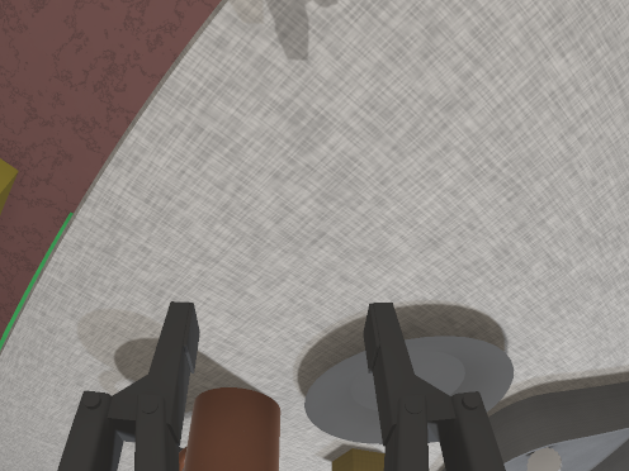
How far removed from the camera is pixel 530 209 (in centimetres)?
22.0

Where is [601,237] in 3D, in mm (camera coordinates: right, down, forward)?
(168, 3, 235)

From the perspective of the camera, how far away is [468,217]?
222 millimetres

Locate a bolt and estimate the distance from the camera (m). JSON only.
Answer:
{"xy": [544, 465], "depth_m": 0.409}

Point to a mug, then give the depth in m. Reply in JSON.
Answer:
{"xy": [231, 453], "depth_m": 0.276}

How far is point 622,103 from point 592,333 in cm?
18.7

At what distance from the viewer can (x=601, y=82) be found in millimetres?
175

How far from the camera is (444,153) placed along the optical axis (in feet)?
0.651

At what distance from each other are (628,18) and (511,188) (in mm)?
100

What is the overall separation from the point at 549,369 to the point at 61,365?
374 mm

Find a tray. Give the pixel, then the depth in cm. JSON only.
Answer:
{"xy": [589, 456], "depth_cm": 47.3}

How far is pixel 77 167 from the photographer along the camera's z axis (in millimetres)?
1135

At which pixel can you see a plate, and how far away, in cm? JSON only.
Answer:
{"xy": [433, 360], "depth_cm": 29.4}

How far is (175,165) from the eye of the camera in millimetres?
198

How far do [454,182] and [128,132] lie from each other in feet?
0.490

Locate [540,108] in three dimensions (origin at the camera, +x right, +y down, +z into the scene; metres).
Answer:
(0.101, -0.055, 0.184)

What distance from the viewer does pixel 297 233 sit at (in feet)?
0.739

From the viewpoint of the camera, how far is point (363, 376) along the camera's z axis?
0.992ft
